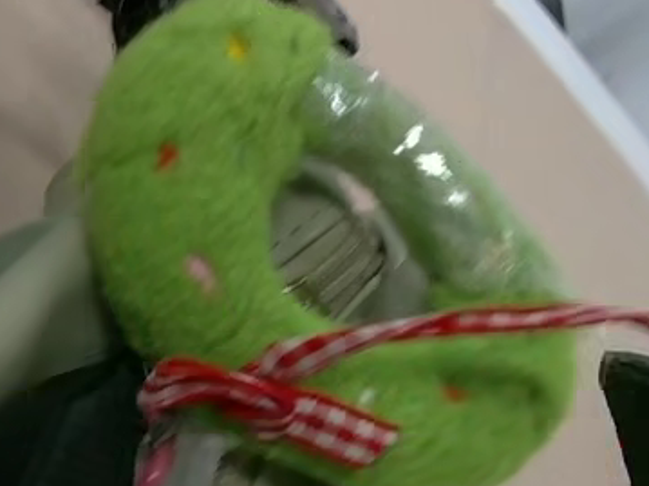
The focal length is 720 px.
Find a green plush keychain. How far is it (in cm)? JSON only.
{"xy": [234, 87], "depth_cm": 9.7}
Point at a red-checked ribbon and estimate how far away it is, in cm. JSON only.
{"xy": [257, 394], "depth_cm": 9.3}
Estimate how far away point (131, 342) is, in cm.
9.2
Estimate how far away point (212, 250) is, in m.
0.094
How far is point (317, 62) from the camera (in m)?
0.106
